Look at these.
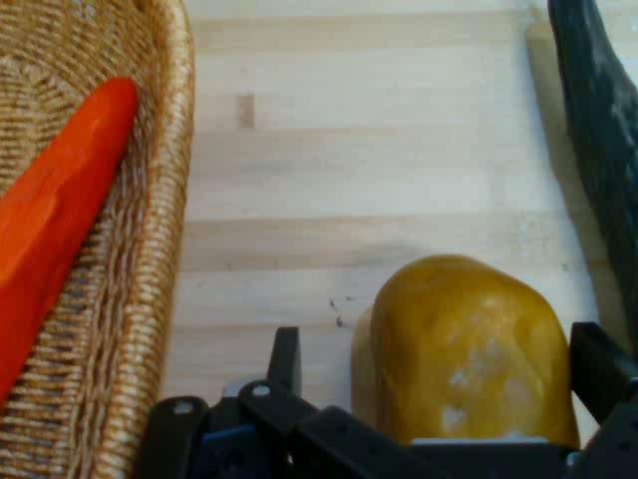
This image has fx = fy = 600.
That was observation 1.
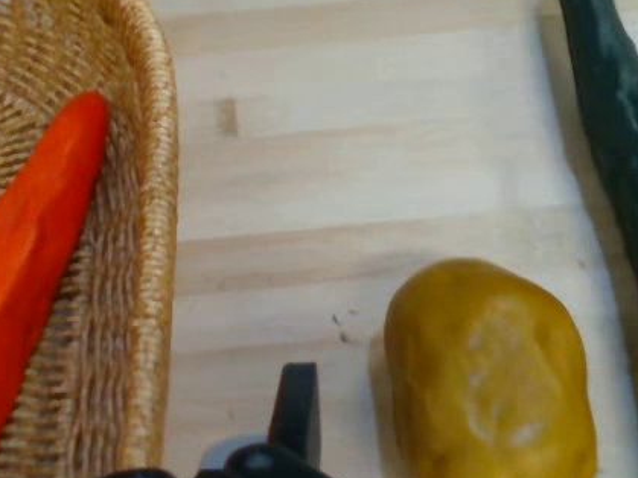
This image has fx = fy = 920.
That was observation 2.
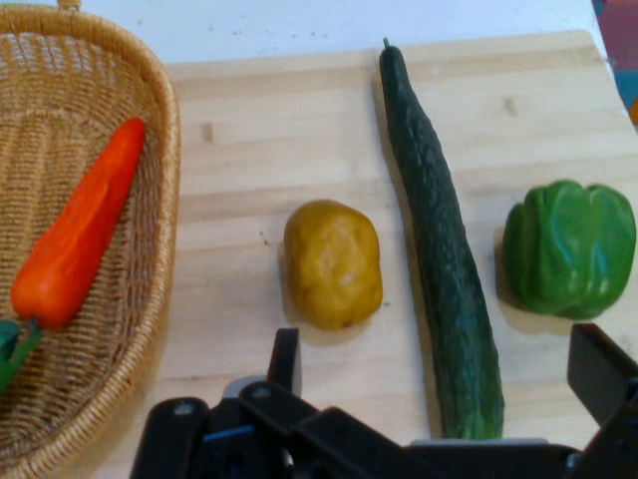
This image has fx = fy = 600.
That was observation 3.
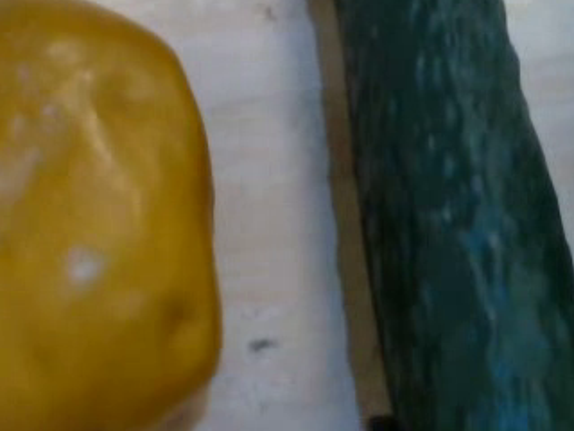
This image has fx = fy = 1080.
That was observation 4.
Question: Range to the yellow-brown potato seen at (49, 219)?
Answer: 174 mm.

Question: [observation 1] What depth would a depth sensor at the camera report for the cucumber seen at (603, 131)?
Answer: I'd estimate 245 mm.

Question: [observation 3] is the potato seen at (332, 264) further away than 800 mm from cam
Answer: no

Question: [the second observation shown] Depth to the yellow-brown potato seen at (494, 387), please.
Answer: Roughly 271 mm from the viewpoint.

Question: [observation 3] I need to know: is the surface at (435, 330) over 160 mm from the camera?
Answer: yes

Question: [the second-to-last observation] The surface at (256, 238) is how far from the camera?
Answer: 440 mm from the camera.

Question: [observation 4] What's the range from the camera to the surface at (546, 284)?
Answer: I'd estimate 170 mm.

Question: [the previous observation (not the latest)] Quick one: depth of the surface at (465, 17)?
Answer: About 559 mm.

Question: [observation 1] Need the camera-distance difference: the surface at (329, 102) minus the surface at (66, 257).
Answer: The surface at (329, 102) is farther by 62 mm.

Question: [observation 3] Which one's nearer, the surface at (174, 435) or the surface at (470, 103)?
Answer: It's the surface at (174, 435).

